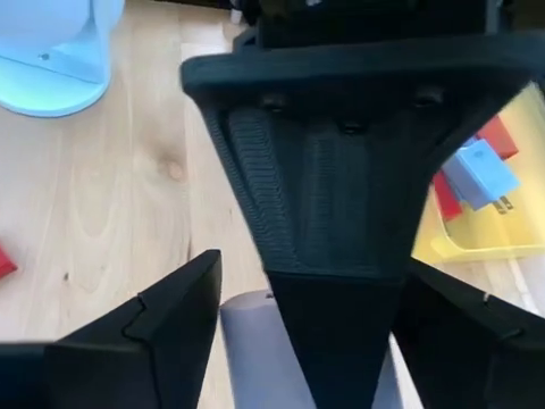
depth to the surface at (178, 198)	0.31 m
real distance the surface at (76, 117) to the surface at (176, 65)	0.11 m
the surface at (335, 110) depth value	0.06 m
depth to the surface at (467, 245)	0.37 m
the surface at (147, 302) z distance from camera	0.07 m
